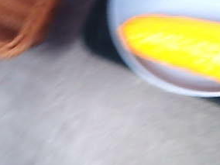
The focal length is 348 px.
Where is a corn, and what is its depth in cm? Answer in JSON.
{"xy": [194, 50], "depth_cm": 30.1}
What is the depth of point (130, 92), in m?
0.361
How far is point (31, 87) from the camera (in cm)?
41.2
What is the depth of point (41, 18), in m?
0.351
